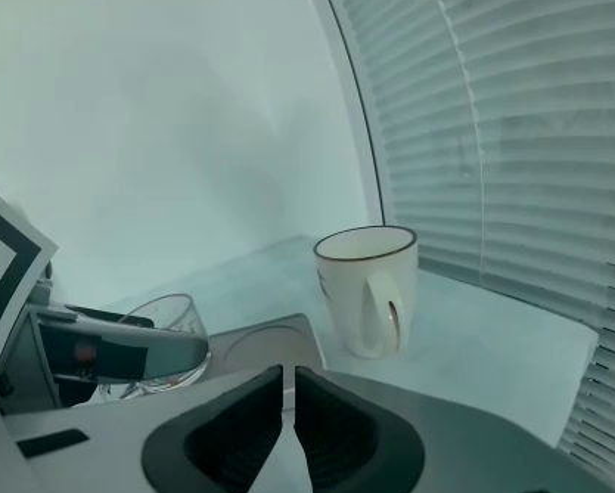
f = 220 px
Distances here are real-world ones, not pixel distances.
1. Please estimate how far the spot at (227, 108) lies from the spot at (316, 388). Tell me briefly.
About 23.3 inches, straight-line.
2. What is the distance between the camera and the spot at (316, 388)? Tell me briefly.
Around 3.3 inches.
3. what is distance between the spot at (391, 173) and the spot at (96, 242)
Tell me briefly.
About 24.5 inches.
4. Please tell me the depth of the spot at (391, 173) as seen from the camera. Tell me briefly.
Around 12.9 inches.
5. Distance, the spot at (390, 158) to the spot at (384, 304)? Answer in a sentence.
It's about 11.0 inches.
6. What distance is the spot at (384, 304) from the camera at? Answer in a sentence.
The depth is 4.4 inches.
7. Tell me how far into the scene the spot at (96, 242) sits, measured from the camera. Tell me briefly.
15.3 inches.
8. How far away does the spot at (227, 108) sit from the point where this was shot? Answer in a sentence.
That's 18.8 inches.
